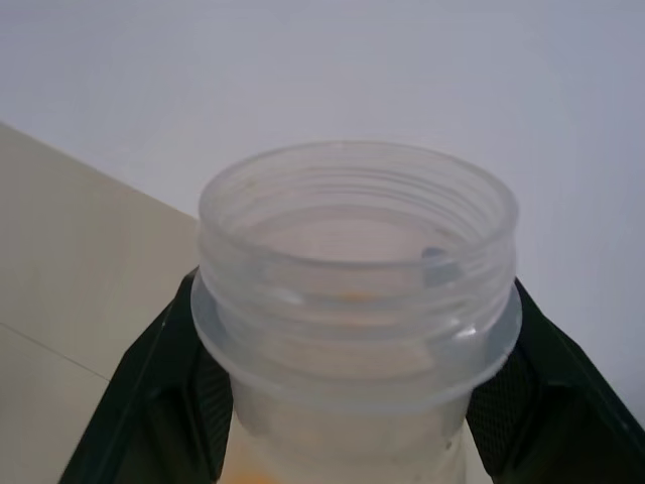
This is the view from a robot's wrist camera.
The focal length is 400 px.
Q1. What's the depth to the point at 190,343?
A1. 63 millimeters

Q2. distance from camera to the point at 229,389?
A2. 68 millimeters

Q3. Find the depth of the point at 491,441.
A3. 69 millimeters

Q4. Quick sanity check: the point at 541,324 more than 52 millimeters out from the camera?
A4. yes

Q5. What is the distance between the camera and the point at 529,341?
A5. 66 millimeters

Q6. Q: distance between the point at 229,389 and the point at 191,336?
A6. 12 millimeters

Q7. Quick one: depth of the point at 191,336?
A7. 64 millimeters

